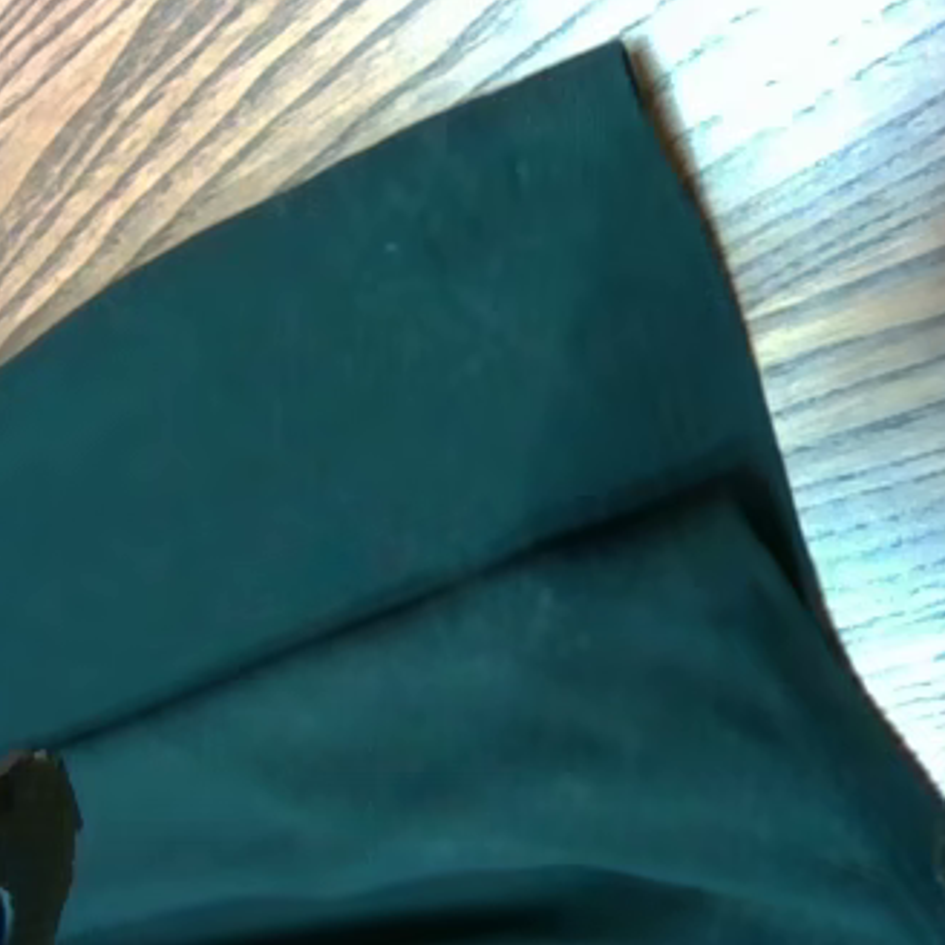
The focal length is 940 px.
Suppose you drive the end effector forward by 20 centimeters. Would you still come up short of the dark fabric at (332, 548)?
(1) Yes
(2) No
(2)
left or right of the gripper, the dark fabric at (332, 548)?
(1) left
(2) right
(1)
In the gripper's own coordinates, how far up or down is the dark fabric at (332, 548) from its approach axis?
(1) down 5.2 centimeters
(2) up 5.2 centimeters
(1)
